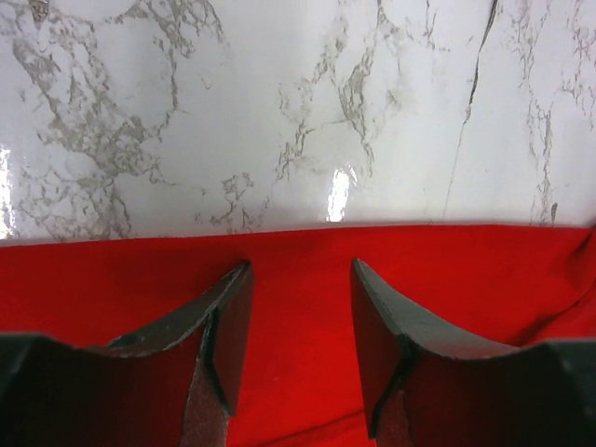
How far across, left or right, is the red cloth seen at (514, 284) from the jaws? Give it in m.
0.140 right

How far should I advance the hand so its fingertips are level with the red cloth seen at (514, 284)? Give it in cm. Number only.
4.0

